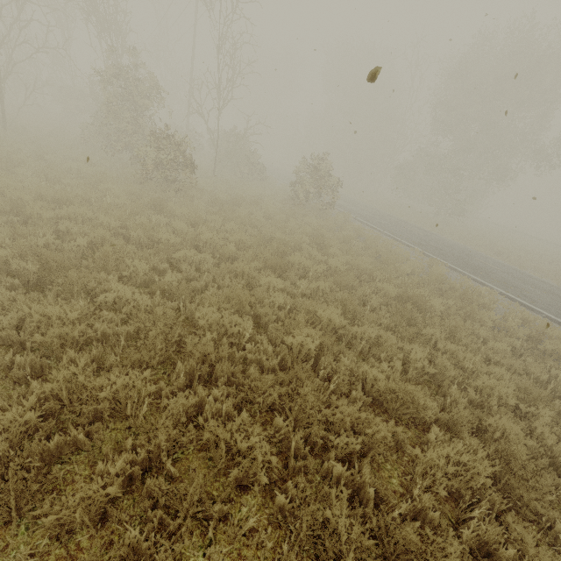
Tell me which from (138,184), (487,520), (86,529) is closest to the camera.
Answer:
(86,529)

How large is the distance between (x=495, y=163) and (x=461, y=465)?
28.6m

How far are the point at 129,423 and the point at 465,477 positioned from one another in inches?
171

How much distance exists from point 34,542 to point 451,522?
427 cm

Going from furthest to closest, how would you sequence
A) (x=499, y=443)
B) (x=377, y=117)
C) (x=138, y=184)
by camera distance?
(x=377, y=117), (x=138, y=184), (x=499, y=443)

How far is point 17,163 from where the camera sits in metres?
10.4

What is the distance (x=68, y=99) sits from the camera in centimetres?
2352

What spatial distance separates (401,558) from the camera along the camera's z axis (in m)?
2.73

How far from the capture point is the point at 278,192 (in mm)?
18828

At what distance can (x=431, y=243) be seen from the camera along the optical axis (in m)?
16.6

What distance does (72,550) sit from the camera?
2.36 meters

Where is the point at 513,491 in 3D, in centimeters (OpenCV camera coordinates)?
(290, 263, 350)

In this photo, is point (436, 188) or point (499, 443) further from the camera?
point (436, 188)

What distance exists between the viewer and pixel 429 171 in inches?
1094

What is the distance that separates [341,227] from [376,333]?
363 inches

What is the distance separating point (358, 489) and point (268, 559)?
48.2 inches

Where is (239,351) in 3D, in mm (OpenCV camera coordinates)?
(-660, 1156, 4539)

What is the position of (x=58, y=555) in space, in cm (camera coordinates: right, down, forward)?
(-184, 227, 232)

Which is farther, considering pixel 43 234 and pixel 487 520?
pixel 43 234

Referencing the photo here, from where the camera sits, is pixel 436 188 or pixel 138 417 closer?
pixel 138 417
